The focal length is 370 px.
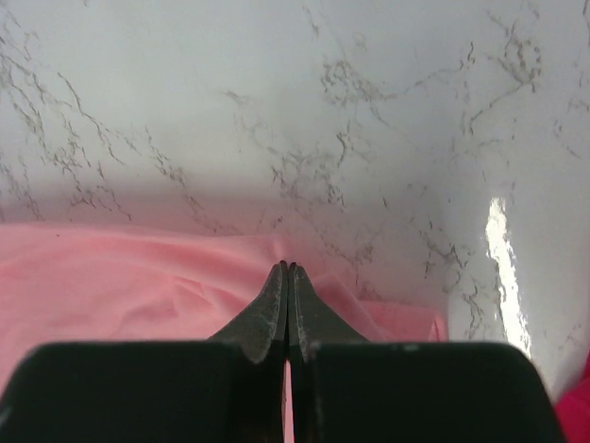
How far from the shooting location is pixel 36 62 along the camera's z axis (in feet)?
0.74

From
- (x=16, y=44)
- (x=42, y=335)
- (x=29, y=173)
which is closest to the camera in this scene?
(x=16, y=44)

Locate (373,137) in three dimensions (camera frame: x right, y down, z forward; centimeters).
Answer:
(3.4, -3.6, 15.9)

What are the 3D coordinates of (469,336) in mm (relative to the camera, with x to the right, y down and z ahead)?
(77, 51, 162)

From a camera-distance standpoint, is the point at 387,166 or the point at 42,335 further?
the point at 42,335

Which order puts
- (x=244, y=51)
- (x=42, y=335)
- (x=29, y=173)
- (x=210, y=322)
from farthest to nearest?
(x=42, y=335), (x=29, y=173), (x=210, y=322), (x=244, y=51)

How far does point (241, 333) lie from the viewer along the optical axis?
3.21 inches

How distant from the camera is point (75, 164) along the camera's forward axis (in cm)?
23.3

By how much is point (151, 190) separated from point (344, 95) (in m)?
0.12

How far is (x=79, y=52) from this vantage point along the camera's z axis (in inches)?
8.30

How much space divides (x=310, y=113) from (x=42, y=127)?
0.604 ft

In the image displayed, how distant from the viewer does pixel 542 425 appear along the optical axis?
1.16 inches

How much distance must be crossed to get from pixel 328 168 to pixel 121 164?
0.420 ft

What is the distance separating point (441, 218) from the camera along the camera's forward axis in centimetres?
15.6

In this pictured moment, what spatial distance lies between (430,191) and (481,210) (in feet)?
0.07

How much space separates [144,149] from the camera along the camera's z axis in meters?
0.21

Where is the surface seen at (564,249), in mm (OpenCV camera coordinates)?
(104, 11, 141)

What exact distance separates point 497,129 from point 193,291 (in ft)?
0.55

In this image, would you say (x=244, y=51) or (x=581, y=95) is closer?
(x=581, y=95)

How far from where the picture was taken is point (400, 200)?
16.0 centimetres

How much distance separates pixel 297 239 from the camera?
0.603 ft
